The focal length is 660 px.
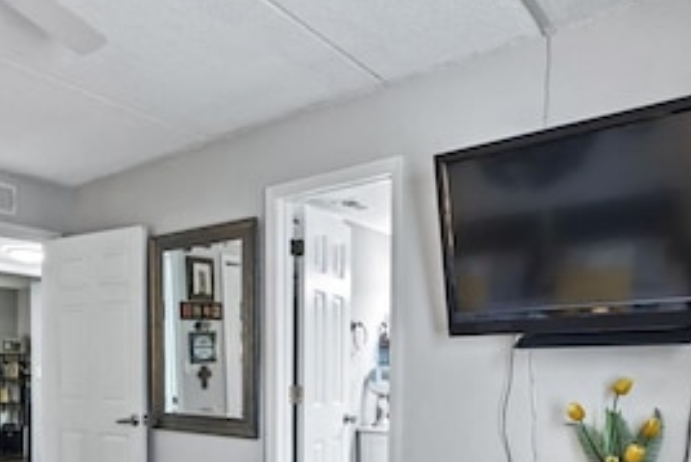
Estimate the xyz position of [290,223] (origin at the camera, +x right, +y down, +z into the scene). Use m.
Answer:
(-0.30, -0.02, 3.34)

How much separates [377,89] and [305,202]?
2.17 feet

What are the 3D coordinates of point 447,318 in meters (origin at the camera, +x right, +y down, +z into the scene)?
(0.37, 0.36, 2.63)

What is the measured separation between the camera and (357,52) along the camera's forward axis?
276cm

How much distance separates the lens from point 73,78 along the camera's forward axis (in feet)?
9.17

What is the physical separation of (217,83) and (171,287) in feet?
4.10

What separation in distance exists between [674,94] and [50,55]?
2217 millimetres

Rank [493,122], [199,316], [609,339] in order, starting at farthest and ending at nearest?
[199,316]
[493,122]
[609,339]

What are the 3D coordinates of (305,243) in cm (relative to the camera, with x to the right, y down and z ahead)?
(-23, 9, 340)

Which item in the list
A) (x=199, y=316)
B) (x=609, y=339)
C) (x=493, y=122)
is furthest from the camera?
(x=199, y=316)

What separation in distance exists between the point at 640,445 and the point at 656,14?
4.64ft

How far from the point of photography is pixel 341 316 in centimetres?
386

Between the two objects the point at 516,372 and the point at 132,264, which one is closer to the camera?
the point at 516,372

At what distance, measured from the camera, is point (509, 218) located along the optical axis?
2424 mm

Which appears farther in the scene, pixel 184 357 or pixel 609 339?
pixel 184 357

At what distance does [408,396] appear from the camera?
2736mm

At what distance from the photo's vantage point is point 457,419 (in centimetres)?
262

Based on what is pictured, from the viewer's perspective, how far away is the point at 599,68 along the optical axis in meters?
2.60

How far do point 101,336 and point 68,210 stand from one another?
100cm

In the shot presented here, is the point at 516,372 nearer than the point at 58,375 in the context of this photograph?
Yes

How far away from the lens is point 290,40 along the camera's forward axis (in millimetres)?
2622

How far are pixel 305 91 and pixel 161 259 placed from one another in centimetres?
130

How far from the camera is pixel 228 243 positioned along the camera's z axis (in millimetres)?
3455
